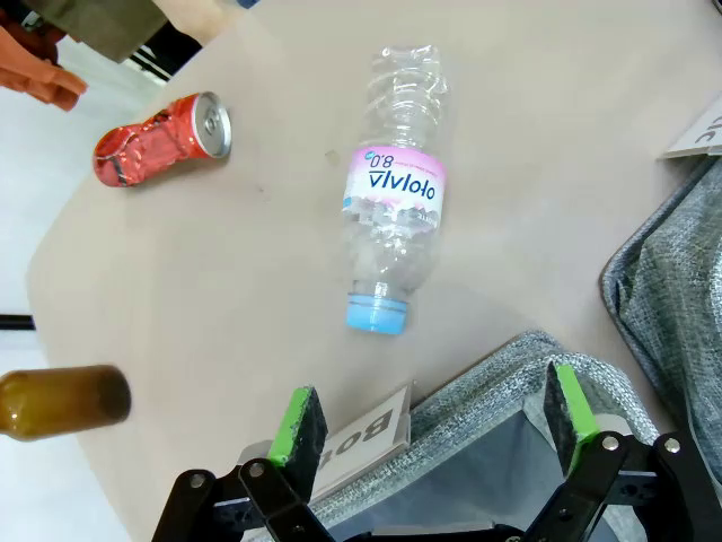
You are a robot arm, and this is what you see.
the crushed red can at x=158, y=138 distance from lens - 0.267 m
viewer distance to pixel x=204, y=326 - 0.288 m
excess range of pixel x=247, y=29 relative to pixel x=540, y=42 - 0.069 m
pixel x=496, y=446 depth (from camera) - 0.217 m
